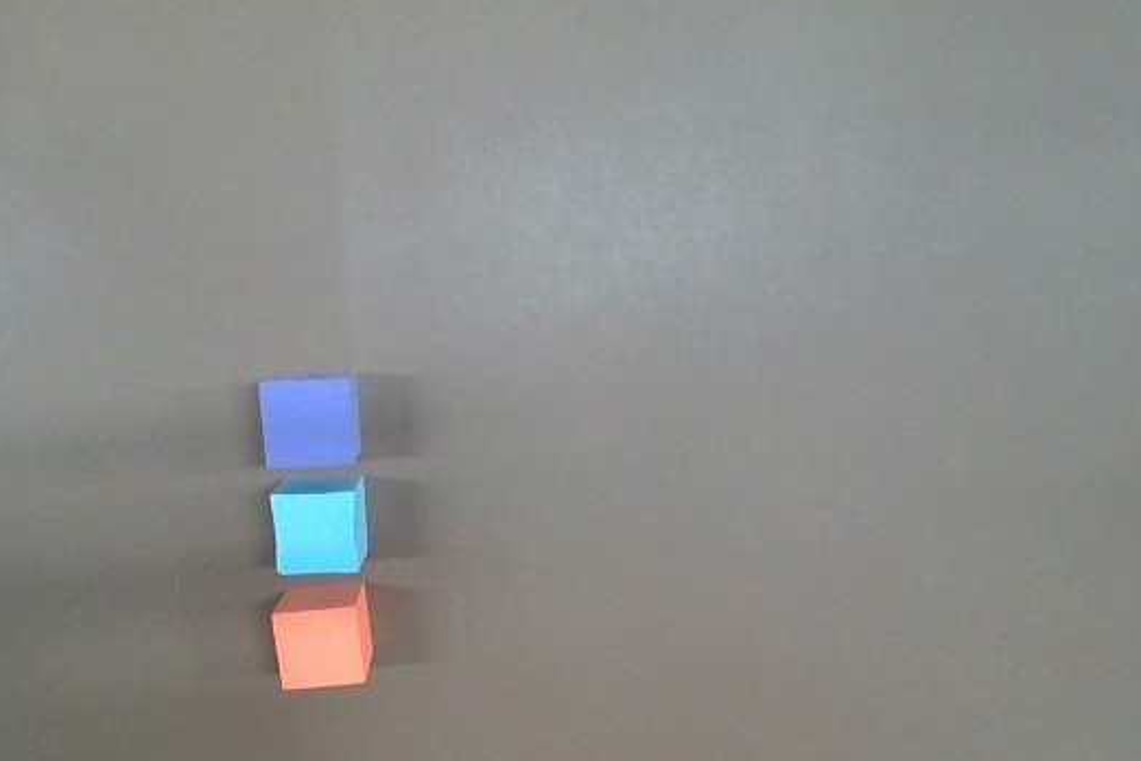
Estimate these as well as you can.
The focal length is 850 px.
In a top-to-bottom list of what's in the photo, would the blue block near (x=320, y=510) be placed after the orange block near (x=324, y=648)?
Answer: no
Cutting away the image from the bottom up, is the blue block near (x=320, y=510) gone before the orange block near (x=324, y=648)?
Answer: no
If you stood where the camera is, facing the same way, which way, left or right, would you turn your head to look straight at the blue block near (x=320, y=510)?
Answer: left
